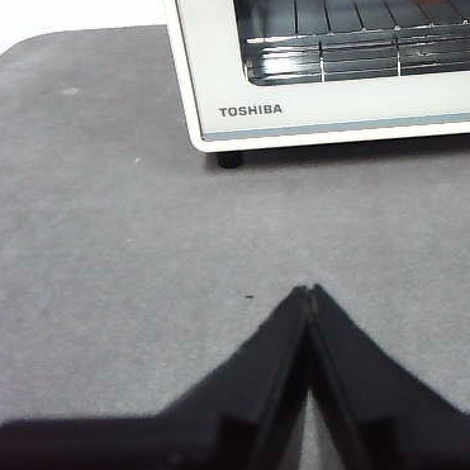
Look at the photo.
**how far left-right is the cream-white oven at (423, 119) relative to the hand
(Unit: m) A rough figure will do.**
0.08 right

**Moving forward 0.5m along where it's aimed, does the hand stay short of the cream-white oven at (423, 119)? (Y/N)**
N

